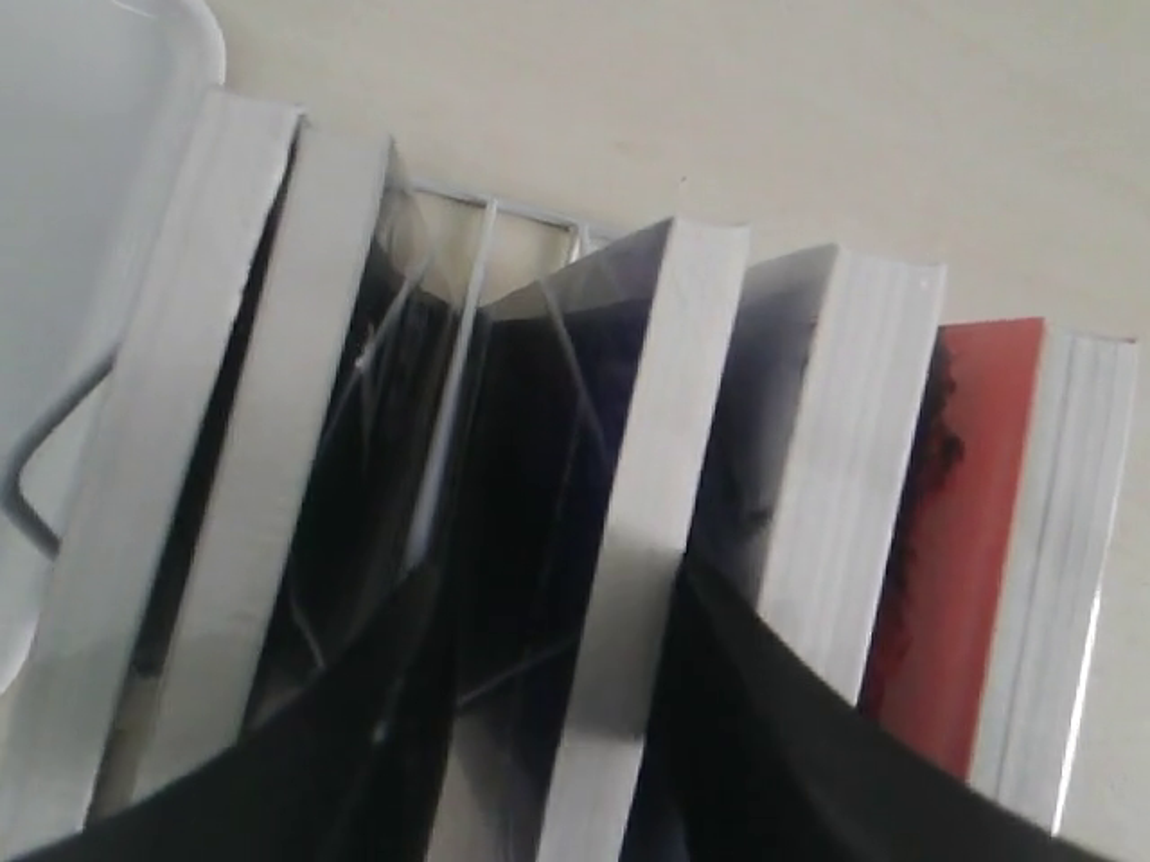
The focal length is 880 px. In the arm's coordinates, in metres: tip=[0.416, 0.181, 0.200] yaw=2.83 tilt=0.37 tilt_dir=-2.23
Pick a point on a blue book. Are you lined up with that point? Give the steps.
Blue book: at (656, 458)
Spot straight below the gripper: (568, 629)
Error right in the picture ≈ 0.012 m
Error up in the picture ≈ 0.023 m
Picture right, in the arm's axes = (cos(yaw), sin(yaw)) = (cos(2.83), sin(2.83)) = (-0.952, 0.307)
Picture up, in the arm's axes = (-sin(yaw), cos(yaw)) = (-0.307, -0.952)
Move = error right × picture right + error up × picture up = 0.012 × (-0.952, 0.307) + 0.023 × (-0.307, -0.952) = (-0.018, -0.018) m
New position = tip + move = (0.416, 0.181) + (-0.018, -0.018) = (0.398, 0.163) m
Distance to move = √((-0.018)² + (-0.018)²) = 0.025 m
Lined up (within 0.02 m)? 0.025 ≥ 0.02, so no
